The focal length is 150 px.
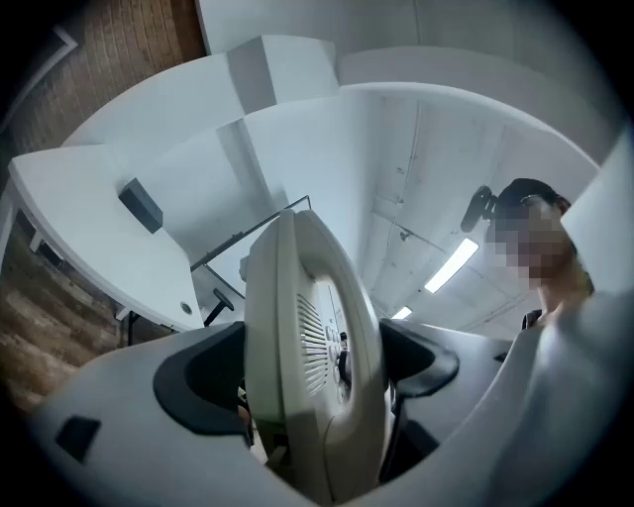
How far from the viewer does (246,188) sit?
3.405ft

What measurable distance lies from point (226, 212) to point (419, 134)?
2098 millimetres

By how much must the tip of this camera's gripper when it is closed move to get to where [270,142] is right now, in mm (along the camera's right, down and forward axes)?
(-303, -771, 723)

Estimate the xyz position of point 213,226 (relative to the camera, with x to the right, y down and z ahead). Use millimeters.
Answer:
(-785, -193, 1011)

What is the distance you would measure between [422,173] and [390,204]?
2.096ft

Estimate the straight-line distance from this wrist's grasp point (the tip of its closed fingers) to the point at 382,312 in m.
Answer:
5.045

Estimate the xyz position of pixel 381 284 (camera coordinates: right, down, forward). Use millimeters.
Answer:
(1711, 870, 3671)

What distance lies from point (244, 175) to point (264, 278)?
1.154 m

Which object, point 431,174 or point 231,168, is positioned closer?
point 231,168

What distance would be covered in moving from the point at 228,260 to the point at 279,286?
1.015 metres

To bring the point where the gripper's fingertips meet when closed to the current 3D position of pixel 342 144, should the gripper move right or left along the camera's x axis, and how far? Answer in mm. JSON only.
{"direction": "right", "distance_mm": 242}

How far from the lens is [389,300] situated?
384.6 cm

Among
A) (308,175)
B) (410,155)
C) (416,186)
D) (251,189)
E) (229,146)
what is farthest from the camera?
(416,186)

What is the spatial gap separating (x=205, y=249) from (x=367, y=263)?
319.6 centimetres

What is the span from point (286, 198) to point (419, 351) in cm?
124.5

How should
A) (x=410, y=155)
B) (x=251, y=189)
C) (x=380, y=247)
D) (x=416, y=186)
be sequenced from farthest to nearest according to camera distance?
1. (x=380, y=247)
2. (x=416, y=186)
3. (x=410, y=155)
4. (x=251, y=189)

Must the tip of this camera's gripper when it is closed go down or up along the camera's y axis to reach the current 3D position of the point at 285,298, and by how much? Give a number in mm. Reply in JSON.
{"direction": "up", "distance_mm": 22}

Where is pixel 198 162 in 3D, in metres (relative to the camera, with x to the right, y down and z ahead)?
(-0.741, -0.560, 0.721)

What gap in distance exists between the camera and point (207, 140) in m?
0.679

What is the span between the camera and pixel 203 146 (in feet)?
2.244

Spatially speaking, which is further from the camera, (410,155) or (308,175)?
(410,155)

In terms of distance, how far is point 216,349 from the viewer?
0.219 ft

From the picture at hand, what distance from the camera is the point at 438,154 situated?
4.020ft

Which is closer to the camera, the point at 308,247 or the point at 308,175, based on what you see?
the point at 308,247

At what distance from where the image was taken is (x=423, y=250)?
217.4 cm

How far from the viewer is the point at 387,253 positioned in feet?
9.370

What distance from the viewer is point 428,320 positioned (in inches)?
122.84
